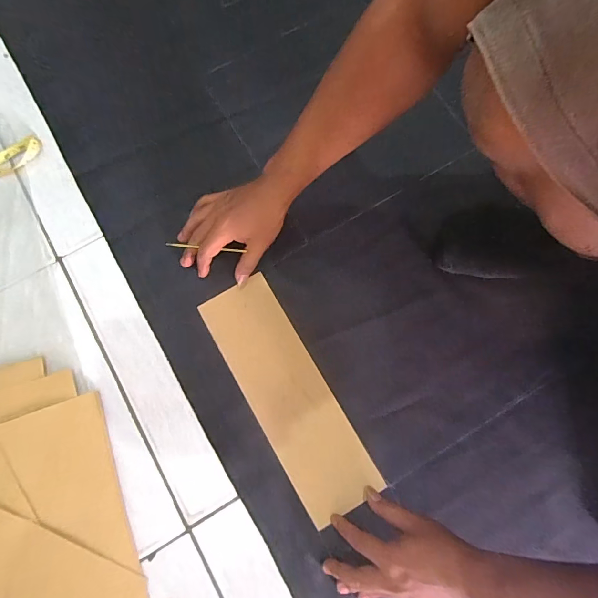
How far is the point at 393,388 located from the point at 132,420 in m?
0.34

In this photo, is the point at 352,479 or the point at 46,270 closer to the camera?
the point at 352,479

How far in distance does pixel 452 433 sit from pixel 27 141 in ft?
2.36

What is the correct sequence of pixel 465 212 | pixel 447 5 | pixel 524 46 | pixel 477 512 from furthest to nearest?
pixel 465 212
pixel 477 512
pixel 447 5
pixel 524 46

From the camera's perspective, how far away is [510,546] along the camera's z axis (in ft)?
1.40

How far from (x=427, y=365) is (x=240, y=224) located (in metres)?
0.30

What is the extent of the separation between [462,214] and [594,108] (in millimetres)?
357

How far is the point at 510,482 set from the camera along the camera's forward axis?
1.457 ft

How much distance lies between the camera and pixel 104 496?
45.3 centimetres

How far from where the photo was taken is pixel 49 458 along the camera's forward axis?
0.45m

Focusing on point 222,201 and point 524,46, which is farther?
point 222,201

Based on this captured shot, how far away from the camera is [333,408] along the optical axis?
46.7cm

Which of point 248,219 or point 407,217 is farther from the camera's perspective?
point 407,217

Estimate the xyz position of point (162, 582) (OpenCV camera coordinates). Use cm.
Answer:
(-16.2, 33.6, 43.5)

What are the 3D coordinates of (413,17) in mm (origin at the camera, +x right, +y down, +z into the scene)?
(84, -207, 270)

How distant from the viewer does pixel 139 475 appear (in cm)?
45.8

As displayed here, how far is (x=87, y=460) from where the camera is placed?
0.46 meters

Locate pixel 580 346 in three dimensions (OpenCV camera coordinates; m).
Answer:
(0.352, 0.060, 0.460)

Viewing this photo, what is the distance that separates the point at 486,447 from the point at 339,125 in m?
0.41

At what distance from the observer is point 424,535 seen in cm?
38.0

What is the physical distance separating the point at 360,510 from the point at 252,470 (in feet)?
0.46

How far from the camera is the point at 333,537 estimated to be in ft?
1.47

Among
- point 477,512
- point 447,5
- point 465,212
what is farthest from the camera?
point 465,212
